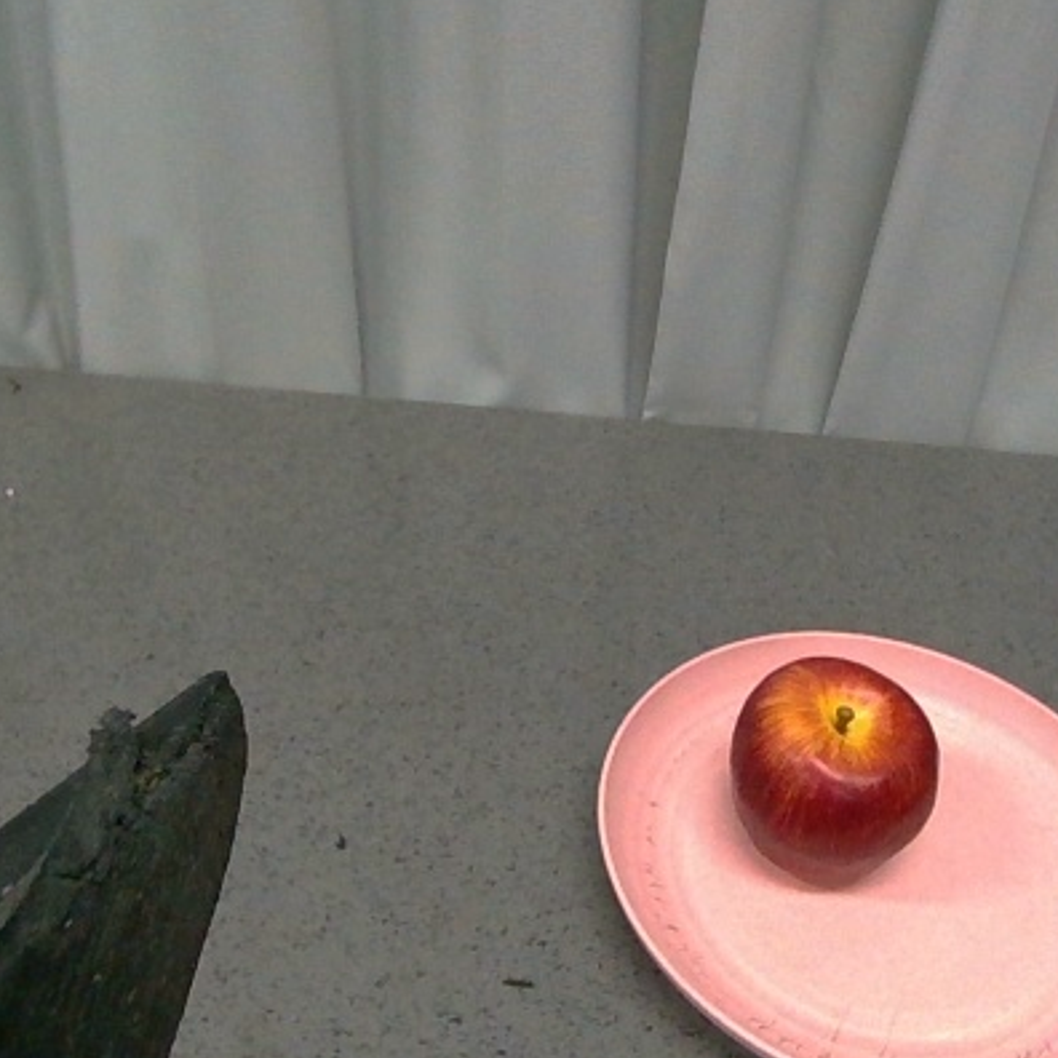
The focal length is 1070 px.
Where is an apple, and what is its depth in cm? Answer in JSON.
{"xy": [834, 749], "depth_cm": 39.4}
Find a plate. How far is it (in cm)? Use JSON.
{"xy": [995, 971], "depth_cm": 39.5}
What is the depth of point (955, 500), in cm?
68.9
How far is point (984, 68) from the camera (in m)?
0.603
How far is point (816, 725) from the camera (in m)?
0.401
